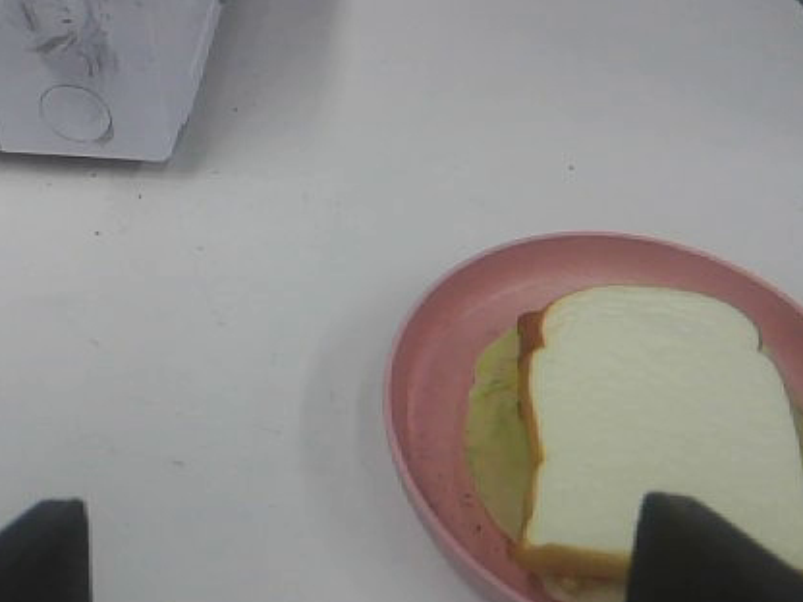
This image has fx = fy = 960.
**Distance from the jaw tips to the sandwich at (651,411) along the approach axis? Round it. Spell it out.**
twenty-four centimetres

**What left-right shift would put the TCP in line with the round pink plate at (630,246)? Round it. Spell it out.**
fourteen centimetres right

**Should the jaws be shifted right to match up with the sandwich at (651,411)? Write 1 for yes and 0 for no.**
1

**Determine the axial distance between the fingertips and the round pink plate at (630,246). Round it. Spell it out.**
thirty-five centimetres

